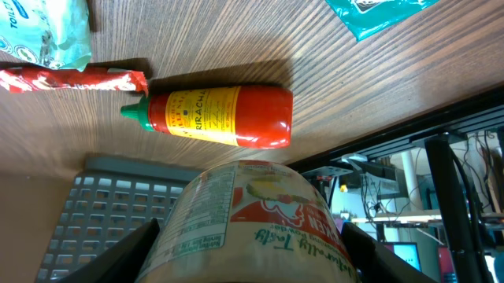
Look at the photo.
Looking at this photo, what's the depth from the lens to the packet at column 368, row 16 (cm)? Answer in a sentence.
Measured from the camera, the packet at column 368, row 16 is 16 cm away.
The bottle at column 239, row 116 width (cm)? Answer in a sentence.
Edge to edge, the bottle at column 239, row 116 spans 5 cm.
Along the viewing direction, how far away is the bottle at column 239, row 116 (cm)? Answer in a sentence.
The bottle at column 239, row 116 lies at roughly 23 cm from the camera.
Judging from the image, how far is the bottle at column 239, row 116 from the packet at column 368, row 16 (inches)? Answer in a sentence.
The distance separating the bottle at column 239, row 116 and the packet at column 368, row 16 is roughly 5 in.
